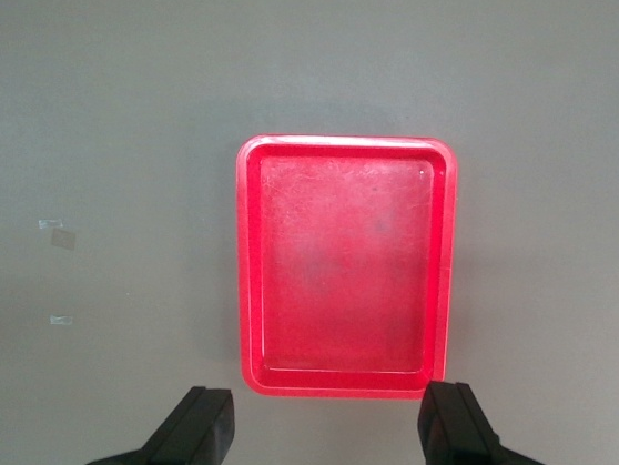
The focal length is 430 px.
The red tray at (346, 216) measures 26 cm across.
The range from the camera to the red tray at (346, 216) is 55 cm.
